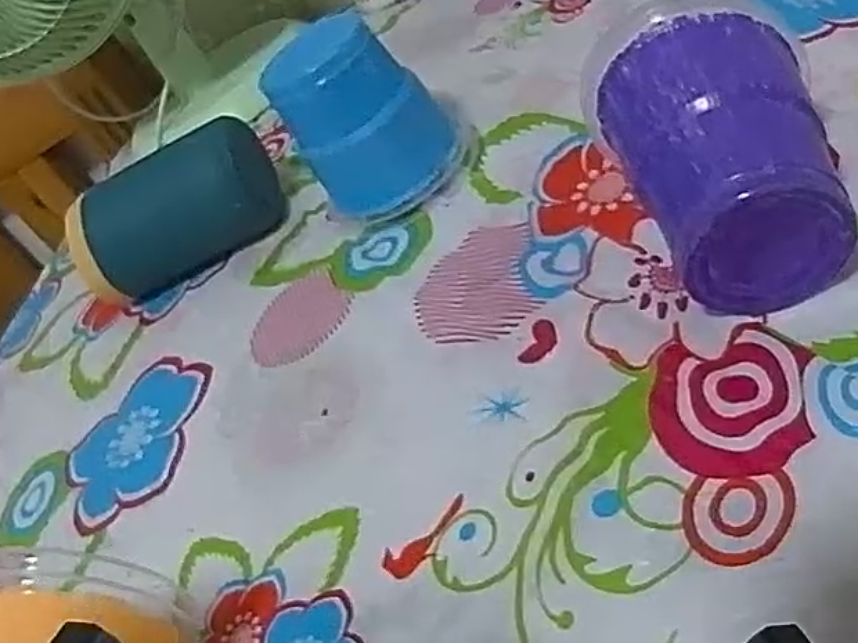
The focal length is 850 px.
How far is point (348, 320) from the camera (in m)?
0.339
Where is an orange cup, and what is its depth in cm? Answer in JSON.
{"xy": [17, 628], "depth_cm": 20.8}
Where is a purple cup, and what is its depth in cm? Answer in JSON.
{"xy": [700, 104], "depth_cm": 21.7}
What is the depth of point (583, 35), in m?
0.405
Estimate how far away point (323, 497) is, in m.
0.282
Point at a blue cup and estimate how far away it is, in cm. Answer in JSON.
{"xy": [370, 129], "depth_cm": 34.0}
